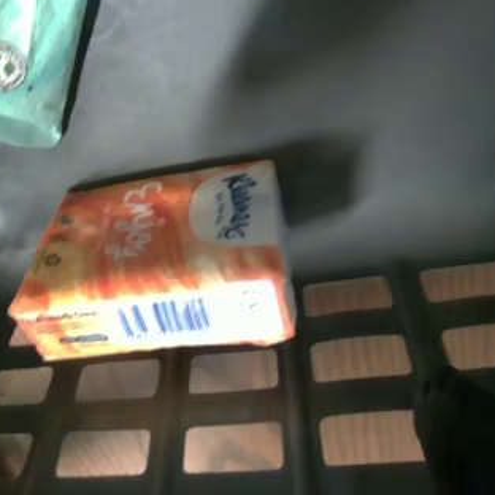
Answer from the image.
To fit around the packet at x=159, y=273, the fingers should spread 0.073 metres.
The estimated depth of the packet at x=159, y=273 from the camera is 0.136 metres.
